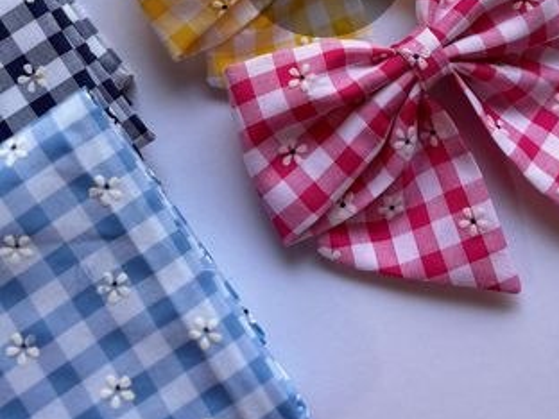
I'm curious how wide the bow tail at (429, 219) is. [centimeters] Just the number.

5.3

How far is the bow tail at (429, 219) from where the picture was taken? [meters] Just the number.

0.517

